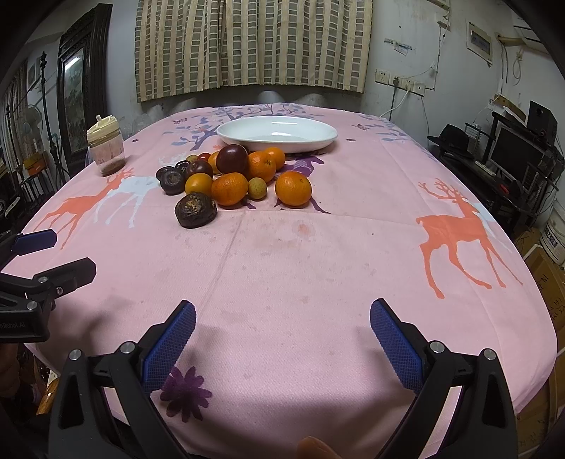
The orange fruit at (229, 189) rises 3.2 centimetres from the table.
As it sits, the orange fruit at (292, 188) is 2.9 centimetres tall.
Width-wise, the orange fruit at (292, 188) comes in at 4.3 centimetres.
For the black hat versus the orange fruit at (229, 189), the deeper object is the black hat.
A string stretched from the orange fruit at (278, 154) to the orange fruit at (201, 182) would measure 12.5 centimetres.
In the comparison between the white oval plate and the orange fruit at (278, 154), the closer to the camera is the orange fruit.
